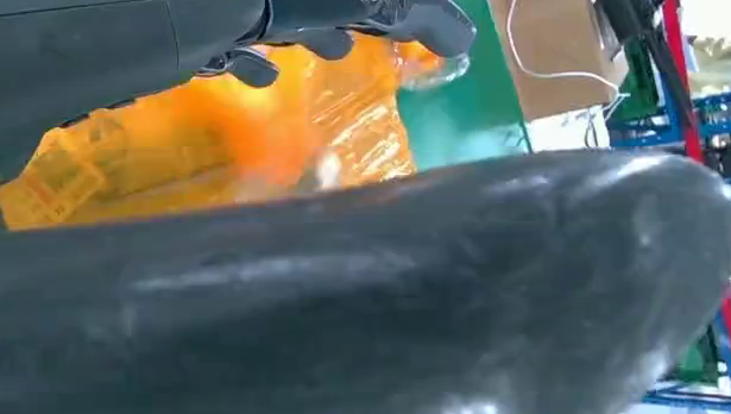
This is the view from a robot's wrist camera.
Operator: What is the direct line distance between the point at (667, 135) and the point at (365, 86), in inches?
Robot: 80.2 inches
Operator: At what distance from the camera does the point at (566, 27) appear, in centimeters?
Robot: 65.8 centimeters
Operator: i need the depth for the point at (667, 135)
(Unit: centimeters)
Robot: 205.7 centimeters
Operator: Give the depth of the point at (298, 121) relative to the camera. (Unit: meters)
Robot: 0.359 meters
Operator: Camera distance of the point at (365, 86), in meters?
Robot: 0.421 meters
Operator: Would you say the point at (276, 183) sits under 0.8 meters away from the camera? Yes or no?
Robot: yes
